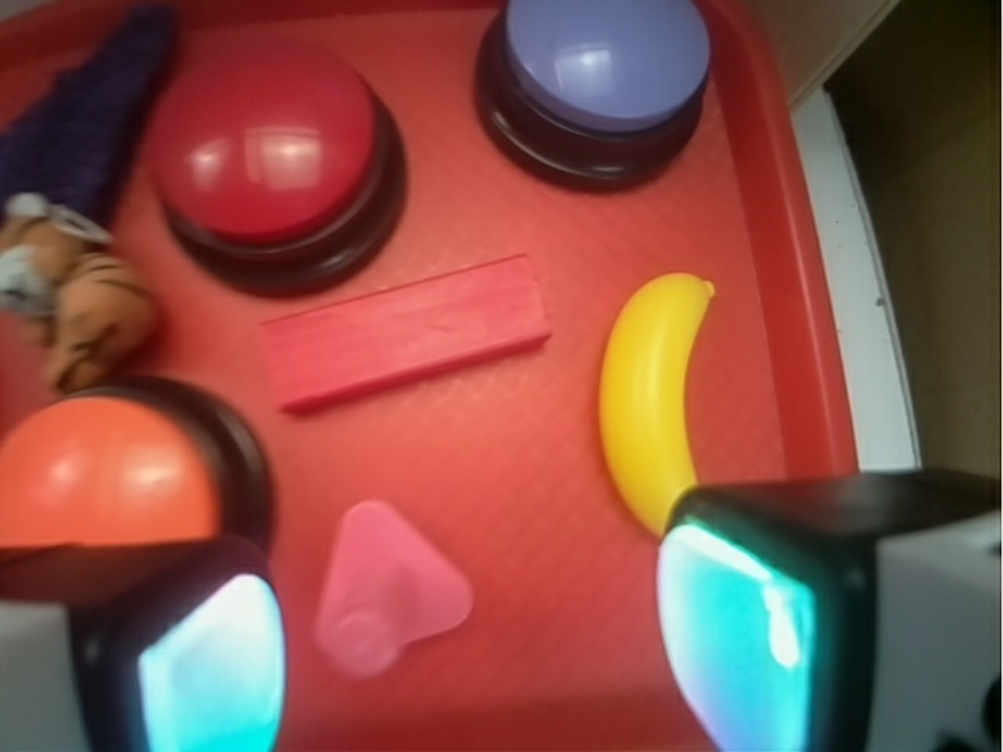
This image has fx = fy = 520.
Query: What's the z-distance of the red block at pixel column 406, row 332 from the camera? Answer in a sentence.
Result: The scene depth at the red block at pixel column 406, row 332 is 16.7 cm.
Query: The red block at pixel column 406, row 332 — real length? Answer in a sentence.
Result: Lengthwise, the red block at pixel column 406, row 332 comes in at around 9.1 cm.
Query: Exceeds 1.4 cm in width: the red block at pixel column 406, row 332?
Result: Yes.
